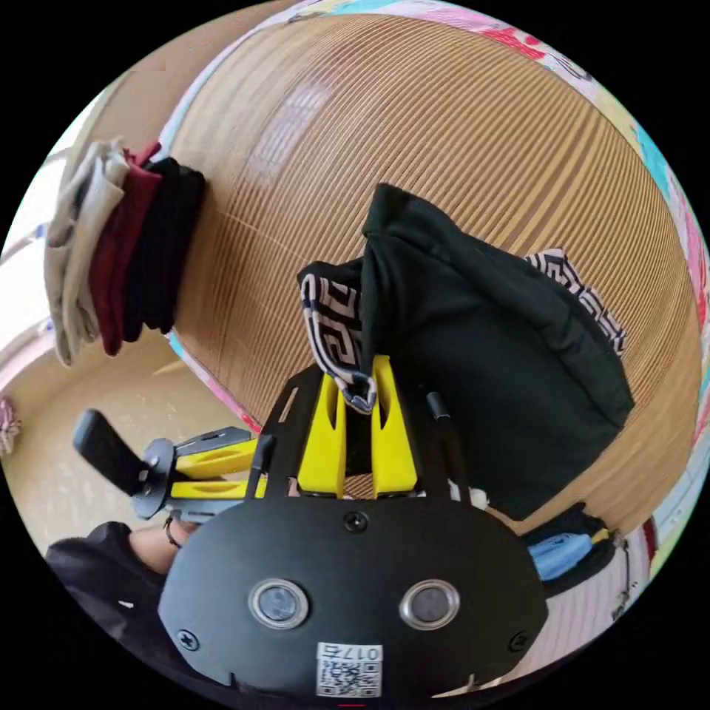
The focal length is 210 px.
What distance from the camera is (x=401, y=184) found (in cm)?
14.4

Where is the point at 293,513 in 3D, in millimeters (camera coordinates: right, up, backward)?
(-16, -40, -45)

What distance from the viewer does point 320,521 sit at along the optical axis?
0.142ft

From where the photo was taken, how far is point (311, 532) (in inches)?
1.62

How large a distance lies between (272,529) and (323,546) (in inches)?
0.55

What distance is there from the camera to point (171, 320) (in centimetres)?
39.4

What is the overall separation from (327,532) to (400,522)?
0.019 metres

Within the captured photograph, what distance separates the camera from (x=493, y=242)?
0.441 feet

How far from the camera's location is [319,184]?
0.174 metres

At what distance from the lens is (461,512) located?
0.143ft

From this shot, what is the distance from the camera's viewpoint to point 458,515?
4.3 cm

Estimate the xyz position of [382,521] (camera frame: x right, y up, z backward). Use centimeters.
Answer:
(0.8, -4.1, -4.4)

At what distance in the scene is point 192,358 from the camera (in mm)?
423

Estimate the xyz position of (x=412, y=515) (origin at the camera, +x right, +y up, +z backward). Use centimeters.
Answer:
(1.6, -4.0, -4.4)
